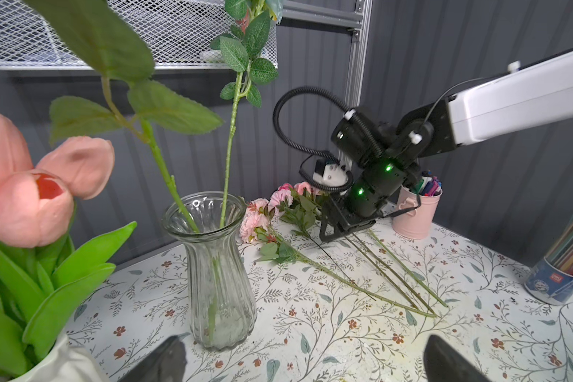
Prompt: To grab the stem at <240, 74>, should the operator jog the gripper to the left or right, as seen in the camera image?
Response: Left

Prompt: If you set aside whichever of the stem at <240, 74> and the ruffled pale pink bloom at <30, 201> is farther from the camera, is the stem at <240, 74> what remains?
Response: No

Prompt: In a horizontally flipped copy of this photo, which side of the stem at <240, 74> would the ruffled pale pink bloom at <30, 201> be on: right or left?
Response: Right

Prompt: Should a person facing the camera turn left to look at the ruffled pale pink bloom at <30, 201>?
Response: No

